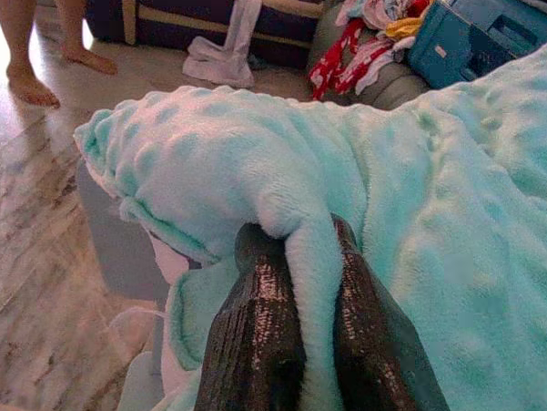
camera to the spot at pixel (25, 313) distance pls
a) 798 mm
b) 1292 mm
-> a) 798 mm
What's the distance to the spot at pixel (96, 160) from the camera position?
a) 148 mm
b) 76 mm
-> a) 148 mm
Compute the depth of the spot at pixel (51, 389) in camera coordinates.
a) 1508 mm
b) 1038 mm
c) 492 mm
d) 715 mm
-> d) 715 mm
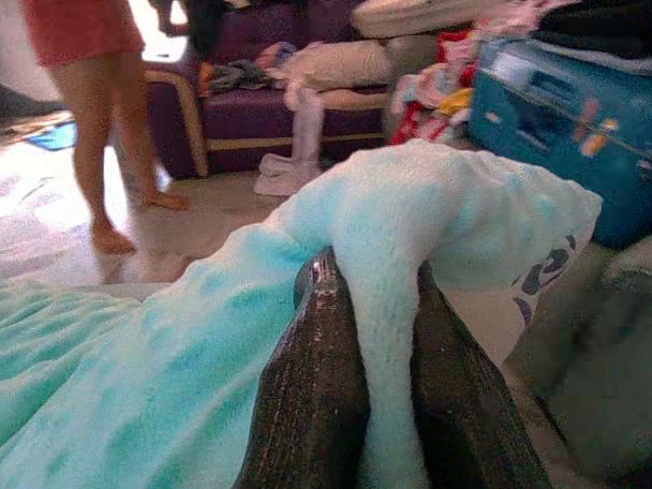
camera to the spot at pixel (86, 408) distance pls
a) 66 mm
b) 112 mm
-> b) 112 mm
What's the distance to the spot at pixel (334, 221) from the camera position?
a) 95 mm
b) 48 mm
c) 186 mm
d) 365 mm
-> a) 95 mm
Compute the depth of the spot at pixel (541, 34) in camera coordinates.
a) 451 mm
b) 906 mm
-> b) 906 mm
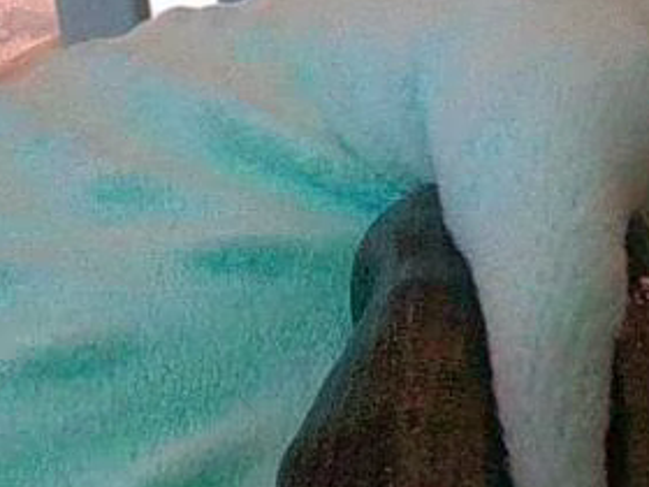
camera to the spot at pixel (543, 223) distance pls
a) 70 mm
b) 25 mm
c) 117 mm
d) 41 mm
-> a) 70 mm
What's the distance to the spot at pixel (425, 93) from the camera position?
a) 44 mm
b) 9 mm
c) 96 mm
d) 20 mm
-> c) 96 mm
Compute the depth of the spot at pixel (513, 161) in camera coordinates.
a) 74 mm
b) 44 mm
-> a) 74 mm
